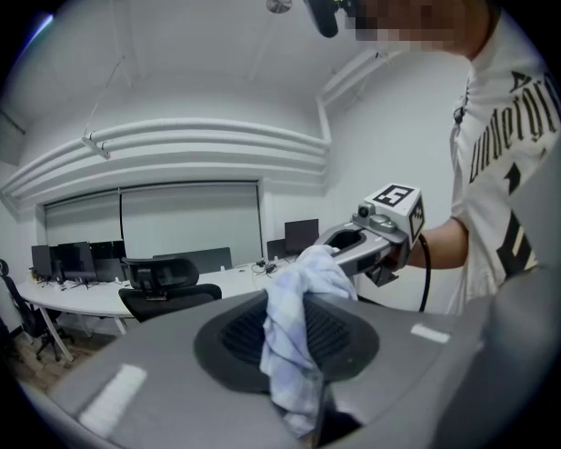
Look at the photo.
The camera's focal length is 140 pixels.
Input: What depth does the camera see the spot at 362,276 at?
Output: Maybe 5.3 feet.
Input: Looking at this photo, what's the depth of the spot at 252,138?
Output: 3.9 feet.
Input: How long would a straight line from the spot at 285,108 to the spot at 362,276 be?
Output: Estimated: 8.6 feet.
